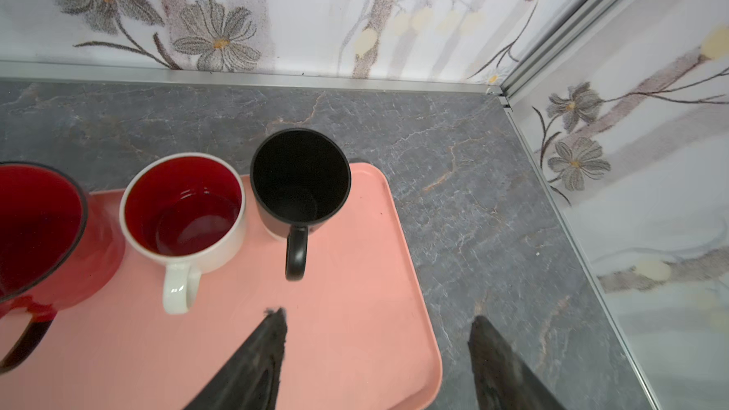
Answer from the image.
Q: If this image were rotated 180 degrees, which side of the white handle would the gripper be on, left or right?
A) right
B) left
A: B
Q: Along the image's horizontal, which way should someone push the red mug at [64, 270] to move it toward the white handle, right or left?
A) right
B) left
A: A
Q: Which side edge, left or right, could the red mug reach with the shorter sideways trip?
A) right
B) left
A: B
